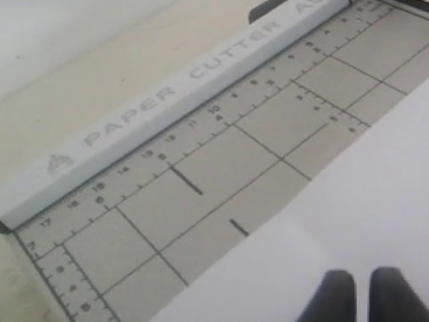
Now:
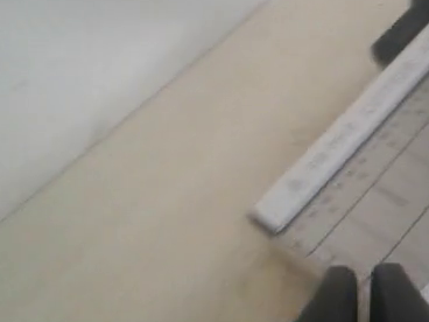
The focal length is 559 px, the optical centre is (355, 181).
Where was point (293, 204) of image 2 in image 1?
[42, 185]
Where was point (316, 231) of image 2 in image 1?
[65, 226]
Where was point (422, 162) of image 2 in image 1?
[250, 140]
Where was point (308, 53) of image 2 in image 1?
[201, 48]
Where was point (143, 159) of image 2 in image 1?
out of view
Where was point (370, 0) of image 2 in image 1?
out of view
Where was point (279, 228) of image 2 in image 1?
[14, 220]
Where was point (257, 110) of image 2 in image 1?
[116, 106]
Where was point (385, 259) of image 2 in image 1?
[142, 268]
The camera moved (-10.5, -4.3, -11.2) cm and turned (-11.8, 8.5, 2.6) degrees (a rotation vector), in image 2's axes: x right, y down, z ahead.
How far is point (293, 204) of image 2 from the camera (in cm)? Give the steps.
In image 1: (42, 185)
Lens distortion: small
Without the rotation = (42, 185) rotated by (11.8, -8.5, -2.6) degrees = (-87, 81)
Shift in x = -87 − 293 = -380 px
Pixels from centre = -87 − 355 = -442 px
Depth = (focal length × move right − pixels from centre × move ahead) / shift = (559 × (-10.5) − (-442) × (-11.2)) / (-380) = (-5869.5 − 4950.4) / (-380) = -10819.9 / (-380) = 28.5 cm
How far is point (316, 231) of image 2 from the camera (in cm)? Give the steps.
In image 1: (65, 226)
Lens distortion: small
Without the rotation = (65, 226) rotated by (11.8, -8.5, -2.6) degrees = (-51, 125)
Shift in x = -51 − 316 = -367 px
Pixels from centre = -51 − 355 = -406 px
Depth = (focal length × move right − pixels from centre × move ahead) / shift = (559 × (-10.5) − (-406) × (-11.2)) / (-367) = (-5869.5 − 4547.2) / (-367) = -10416.7 / (-367) = 28.4 cm
